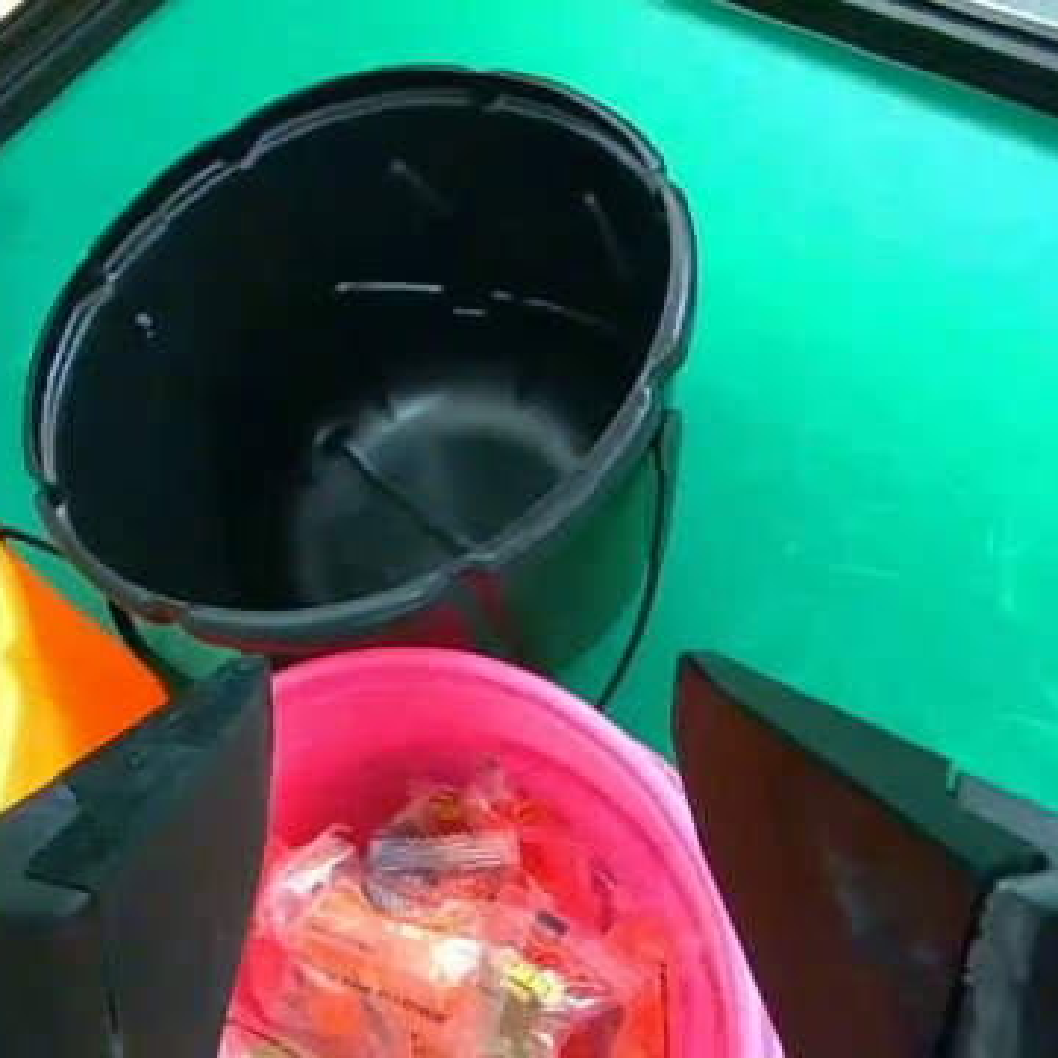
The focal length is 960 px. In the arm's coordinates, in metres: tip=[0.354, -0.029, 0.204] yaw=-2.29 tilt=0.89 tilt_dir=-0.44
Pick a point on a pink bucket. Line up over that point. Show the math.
Pink bucket: at (454, 880)
Going straight down, the gripper lands at: (622, 860)
Offset right in the image ~ -0.041 m
Offset up in the image ~ -0.002 m
Image right, in the arm's axes = (cos(yaw), sin(yaw)) = (cos(-2.29), sin(-2.29)) = (-0.659, -0.752)
Image up, in the arm's axes = (-sin(yaw), cos(yaw)) = (0.752, -0.659)
Move = offset right * image right + offset up * image up = -0.041 * (-0.659, -0.752) + (-0.002) * (0.752, -0.659) = (0.026, 0.032) m
Target = tip + move = (0.354, -0.029) + (0.026, 0.032) = (0.380, 0.003) m
Distance to move = sqrt(0.026**2 + 0.032**2) = 0.041 m
Lined up already (within 0.02 m)? 0.041 >= 0.02, so no
